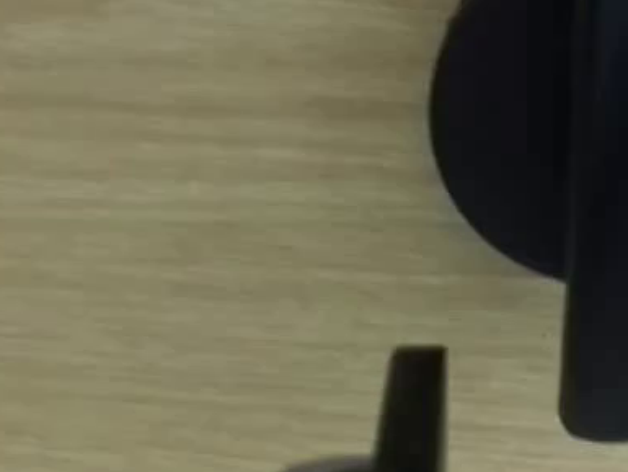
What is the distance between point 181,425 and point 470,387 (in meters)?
0.068

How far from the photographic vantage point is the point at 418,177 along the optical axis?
0.801 feet

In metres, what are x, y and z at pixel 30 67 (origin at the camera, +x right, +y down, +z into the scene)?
(-0.056, -0.033, 0.251)

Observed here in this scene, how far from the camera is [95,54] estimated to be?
0.810 feet

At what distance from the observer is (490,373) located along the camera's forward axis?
0.852 ft

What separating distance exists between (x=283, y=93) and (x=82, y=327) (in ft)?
0.240

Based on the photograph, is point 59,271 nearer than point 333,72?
No

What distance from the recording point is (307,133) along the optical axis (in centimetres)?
24.5

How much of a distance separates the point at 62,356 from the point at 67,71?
0.067 metres

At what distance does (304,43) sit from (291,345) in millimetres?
68

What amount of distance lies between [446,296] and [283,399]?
4.6 centimetres

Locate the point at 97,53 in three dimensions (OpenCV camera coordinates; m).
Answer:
(-0.042, -0.036, 0.247)

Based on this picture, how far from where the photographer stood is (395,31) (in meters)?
0.233

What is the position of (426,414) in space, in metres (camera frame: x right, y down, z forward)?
(0.013, 0.021, 0.138)

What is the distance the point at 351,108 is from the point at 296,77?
0.012 meters

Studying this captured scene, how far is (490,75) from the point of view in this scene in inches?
7.71

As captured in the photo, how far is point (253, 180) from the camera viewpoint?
0.252 m

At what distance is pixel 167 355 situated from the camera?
0.896 feet

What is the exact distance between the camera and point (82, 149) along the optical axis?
10.09 inches
